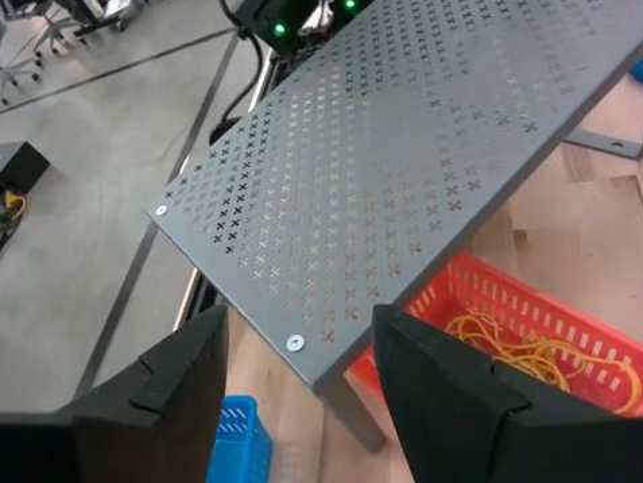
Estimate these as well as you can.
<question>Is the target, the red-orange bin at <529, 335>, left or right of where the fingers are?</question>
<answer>Hmm, right.</answer>
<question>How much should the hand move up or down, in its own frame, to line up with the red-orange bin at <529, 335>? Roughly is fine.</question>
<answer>Go 10 centimeters down.</answer>
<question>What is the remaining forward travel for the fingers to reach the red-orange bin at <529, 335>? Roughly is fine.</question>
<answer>About 15 centimeters along the axis.</answer>
